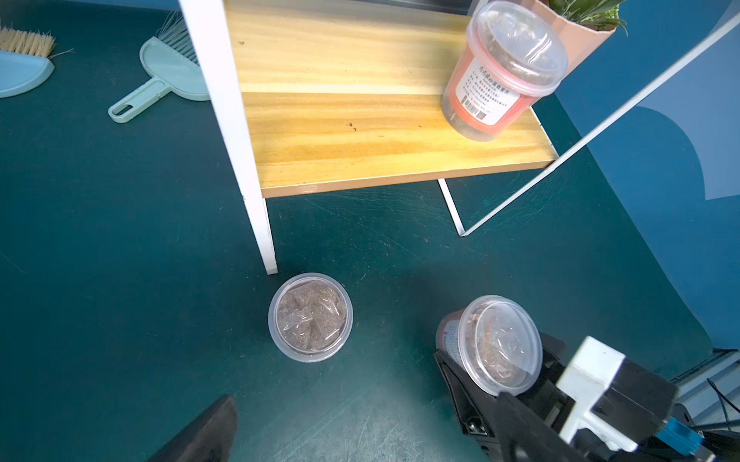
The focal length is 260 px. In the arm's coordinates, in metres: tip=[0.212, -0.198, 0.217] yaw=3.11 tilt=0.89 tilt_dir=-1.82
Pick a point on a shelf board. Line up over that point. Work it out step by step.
Shelf board: at (327, 141)
Where the gripper would land: (317, 374)
Offset right in the picture ~ -0.015 m (measured in the arm's xy plane; from this camera angle, the point appears right of the landing spot)
Offset up in the picture ~ 0.152 m
Picture right, in the arm's axes = (cos(yaw), sin(yaw)) = (cos(3.11), sin(3.11)) = (-1.000, 0.032)
Picture up, in the arm's axes = (-sin(yaw), cos(yaw)) = (-0.032, -1.000)
Move = offset right * picture right + offset up * picture up = -0.015 * (-1.000, 0.032) + 0.152 * (-0.032, -1.000) = (0.010, -0.152) m
Target = tip + move = (0.212, -0.198) + (0.010, -0.152) = (0.222, -0.350) m
Length of the move = sqrt(0.010**2 + (-0.152)**2) = 0.152 m
Lined up already (within 0.02 m)? 0.152 >= 0.02, so no
